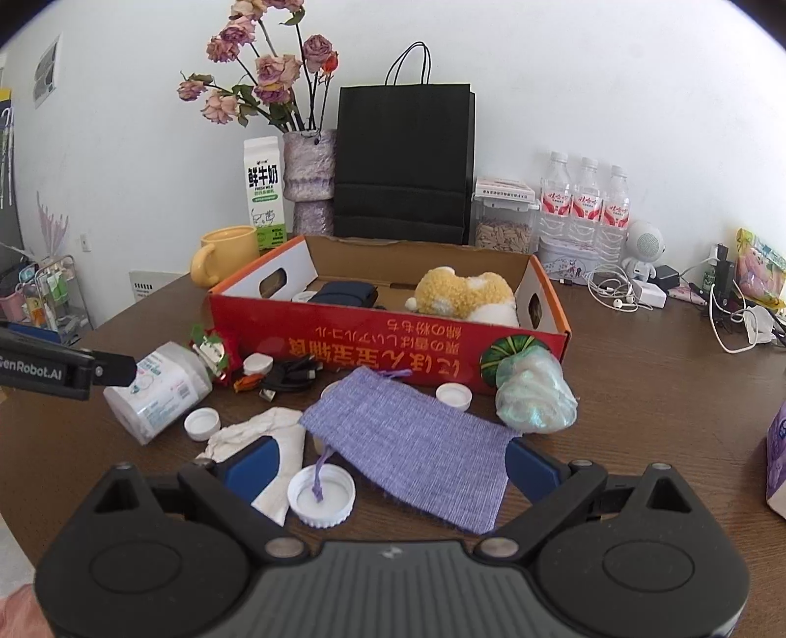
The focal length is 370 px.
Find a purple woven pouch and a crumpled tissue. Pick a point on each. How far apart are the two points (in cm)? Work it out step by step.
Purple woven pouch: pixel (418, 442), depth ≈ 25.2 cm
Crumpled tissue: pixel (289, 438), depth ≈ 25.0 cm
Gap in the image plane ≈ 9.2 cm
Depth gap = 25.2 - 25.0 = 0.2 cm
Total distance = sqrt(gap in the image plane^2 + depth gap^2) = sqrt(9.2^2 + 0.2^2) = 9.2 cm
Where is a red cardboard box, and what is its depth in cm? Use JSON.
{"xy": [388, 339], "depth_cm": 29.8}
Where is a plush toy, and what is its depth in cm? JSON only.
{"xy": [464, 295], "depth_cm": 34.6}
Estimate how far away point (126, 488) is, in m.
0.068
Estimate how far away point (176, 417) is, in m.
0.259
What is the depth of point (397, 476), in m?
0.223
